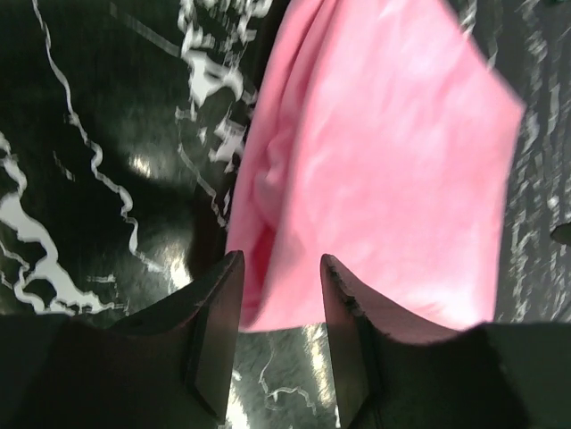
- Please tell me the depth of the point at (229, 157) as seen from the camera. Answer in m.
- 0.182 m
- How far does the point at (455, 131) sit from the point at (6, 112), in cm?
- 26.4 cm
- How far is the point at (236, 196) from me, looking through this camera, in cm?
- 18.4 cm
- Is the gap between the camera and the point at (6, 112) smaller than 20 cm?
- yes
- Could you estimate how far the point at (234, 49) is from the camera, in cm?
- 17.1 cm
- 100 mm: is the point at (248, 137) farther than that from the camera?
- yes
